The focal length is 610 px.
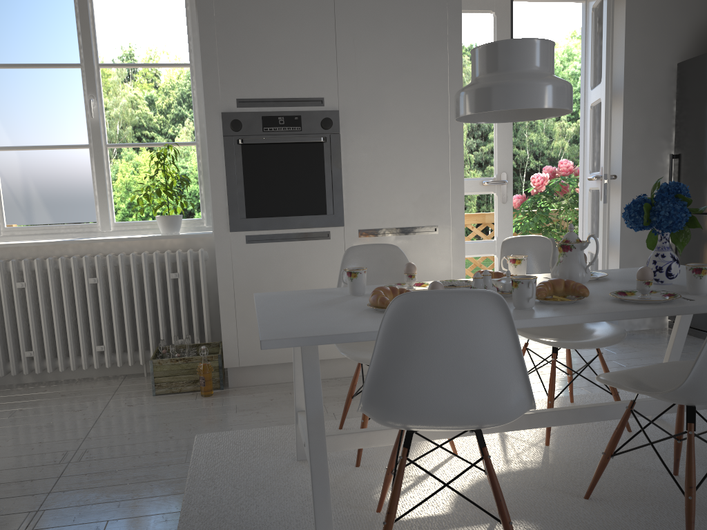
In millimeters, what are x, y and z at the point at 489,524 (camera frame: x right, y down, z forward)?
(416, 719, 1869)

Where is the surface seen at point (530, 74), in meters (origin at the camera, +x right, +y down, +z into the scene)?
(0.53, -0.65, 1.84)

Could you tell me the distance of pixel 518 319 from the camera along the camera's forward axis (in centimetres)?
167

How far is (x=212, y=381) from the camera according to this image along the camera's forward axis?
131 inches

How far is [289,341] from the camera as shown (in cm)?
156

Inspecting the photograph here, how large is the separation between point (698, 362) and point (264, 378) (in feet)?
7.60

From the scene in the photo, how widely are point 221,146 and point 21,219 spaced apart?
1449 millimetres

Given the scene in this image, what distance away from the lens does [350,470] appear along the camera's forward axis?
89.7 inches

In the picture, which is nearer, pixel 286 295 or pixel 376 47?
pixel 286 295

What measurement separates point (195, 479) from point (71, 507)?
0.42 m

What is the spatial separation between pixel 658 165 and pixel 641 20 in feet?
3.11

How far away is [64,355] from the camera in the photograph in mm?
3538

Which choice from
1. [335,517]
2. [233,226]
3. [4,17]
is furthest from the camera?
[4,17]

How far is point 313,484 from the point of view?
1.76 m

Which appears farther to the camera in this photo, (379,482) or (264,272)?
(264,272)

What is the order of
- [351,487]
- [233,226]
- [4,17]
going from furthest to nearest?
[4,17] > [233,226] > [351,487]

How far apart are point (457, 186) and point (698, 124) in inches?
69.1

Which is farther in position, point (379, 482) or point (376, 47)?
point (376, 47)

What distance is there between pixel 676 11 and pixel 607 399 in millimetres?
2757

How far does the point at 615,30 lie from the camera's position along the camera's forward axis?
4.08m

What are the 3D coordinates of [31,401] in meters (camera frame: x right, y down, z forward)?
(-1.72, 0.60, 3.26)

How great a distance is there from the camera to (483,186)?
4287mm

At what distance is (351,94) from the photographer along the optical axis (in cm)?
323
